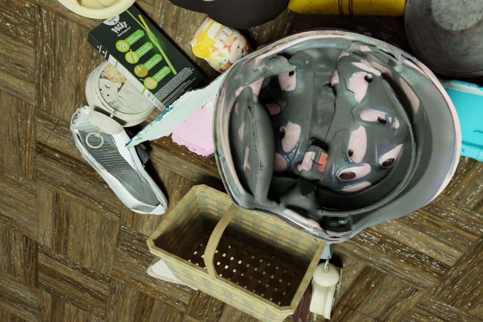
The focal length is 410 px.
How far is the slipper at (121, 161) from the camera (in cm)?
73.5
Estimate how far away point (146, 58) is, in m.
0.588
